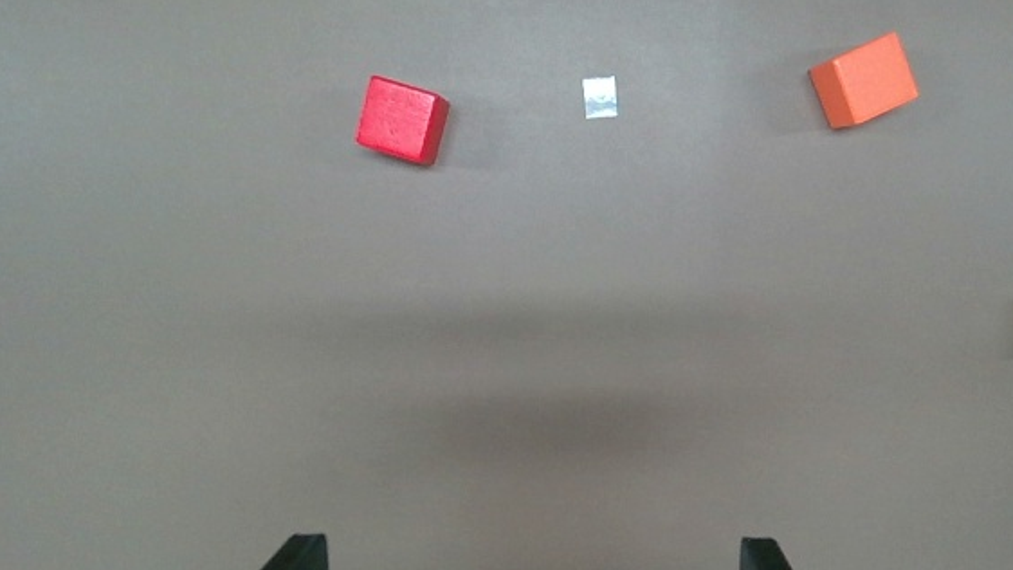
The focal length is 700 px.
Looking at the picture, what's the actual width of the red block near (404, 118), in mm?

Roughly 57 millimeters

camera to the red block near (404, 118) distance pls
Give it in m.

Roughly 0.487 meters

